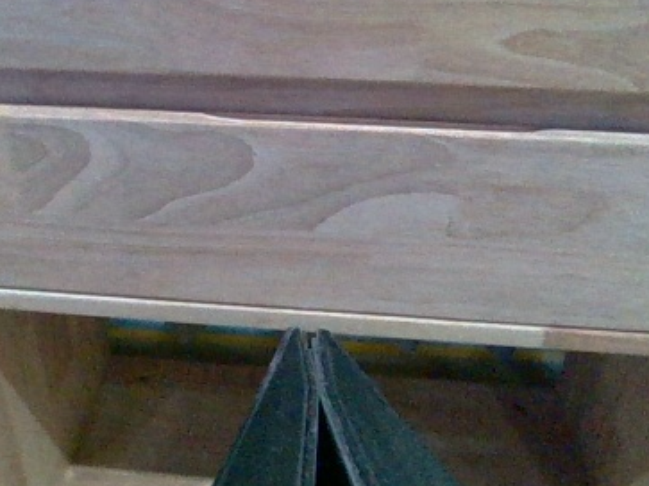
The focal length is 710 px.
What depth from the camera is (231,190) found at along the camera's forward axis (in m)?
0.420

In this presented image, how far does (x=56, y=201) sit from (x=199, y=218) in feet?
0.294

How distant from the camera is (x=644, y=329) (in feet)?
1.589

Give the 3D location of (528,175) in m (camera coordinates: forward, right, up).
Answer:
(0.415, 0.114, 0.039)

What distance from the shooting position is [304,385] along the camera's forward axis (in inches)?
3.43

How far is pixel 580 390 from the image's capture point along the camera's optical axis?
83.1 centimetres

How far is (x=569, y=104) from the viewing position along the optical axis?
397 mm

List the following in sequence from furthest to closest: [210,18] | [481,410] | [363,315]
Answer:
[481,410]
[363,315]
[210,18]

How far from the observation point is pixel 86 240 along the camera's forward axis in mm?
443

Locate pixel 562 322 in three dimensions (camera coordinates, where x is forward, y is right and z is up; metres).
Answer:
(0.480, 0.151, -0.050)

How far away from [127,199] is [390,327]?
0.190 meters

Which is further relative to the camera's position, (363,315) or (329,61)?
(363,315)

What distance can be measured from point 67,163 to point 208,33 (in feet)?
0.400

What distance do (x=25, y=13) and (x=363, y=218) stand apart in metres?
0.223

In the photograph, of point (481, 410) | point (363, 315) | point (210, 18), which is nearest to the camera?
point (210, 18)

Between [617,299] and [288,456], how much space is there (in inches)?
17.16

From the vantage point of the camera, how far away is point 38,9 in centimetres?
35.2

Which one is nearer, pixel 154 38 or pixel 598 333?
pixel 154 38

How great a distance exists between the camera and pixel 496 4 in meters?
0.354

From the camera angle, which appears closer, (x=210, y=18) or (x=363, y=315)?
(x=210, y=18)

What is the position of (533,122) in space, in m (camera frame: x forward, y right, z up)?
(0.405, 0.115, 0.067)

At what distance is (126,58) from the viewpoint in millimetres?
369

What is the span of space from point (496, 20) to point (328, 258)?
17.2cm
